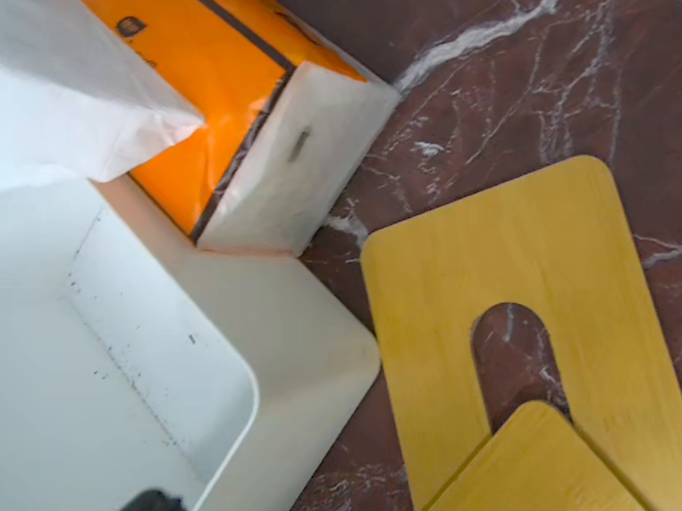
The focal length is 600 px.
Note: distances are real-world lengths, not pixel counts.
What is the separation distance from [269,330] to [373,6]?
16.3 cm

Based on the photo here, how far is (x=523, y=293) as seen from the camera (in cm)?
25.7

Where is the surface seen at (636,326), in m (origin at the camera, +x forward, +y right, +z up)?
(0.230, 0.120, -0.027)

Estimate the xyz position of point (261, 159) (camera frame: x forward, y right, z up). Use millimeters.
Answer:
(255, -30, 38)

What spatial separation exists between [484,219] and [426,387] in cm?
7.7

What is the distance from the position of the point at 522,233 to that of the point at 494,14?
0.321 ft

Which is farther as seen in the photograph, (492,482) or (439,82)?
(439,82)

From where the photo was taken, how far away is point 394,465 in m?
0.29

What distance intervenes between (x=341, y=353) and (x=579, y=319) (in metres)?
0.10

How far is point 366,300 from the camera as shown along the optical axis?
0.997 ft

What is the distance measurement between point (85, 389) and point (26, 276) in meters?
0.08

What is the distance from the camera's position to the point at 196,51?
25.5 centimetres

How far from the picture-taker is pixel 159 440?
363 mm

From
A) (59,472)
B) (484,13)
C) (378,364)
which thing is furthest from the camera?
(59,472)

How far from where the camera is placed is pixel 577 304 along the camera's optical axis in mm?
244

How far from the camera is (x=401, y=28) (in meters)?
0.29

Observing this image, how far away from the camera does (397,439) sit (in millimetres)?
294

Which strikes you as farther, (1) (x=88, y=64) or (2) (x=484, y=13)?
(2) (x=484, y=13)

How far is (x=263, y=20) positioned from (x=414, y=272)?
12.4cm

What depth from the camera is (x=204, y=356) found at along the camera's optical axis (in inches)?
14.05

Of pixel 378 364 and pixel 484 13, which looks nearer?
pixel 484 13

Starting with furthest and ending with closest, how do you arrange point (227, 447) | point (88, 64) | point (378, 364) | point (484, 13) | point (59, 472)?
point (227, 447), point (59, 472), point (378, 364), point (484, 13), point (88, 64)

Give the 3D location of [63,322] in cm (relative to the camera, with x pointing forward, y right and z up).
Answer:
(39.8, -15.7, -3.4)
